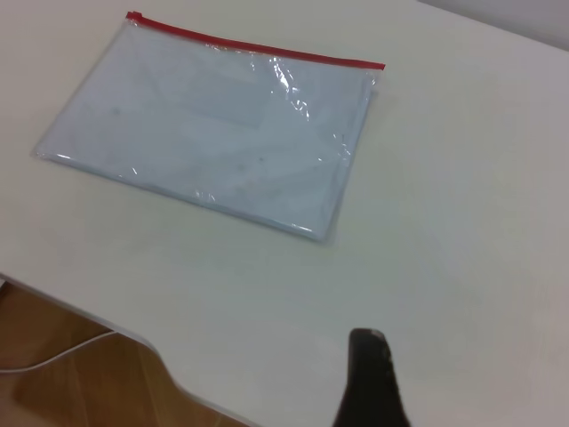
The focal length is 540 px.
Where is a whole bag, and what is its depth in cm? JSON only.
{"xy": [213, 124], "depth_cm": 60.2}
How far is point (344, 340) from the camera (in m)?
0.482
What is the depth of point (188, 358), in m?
0.465
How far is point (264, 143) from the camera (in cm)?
59.2
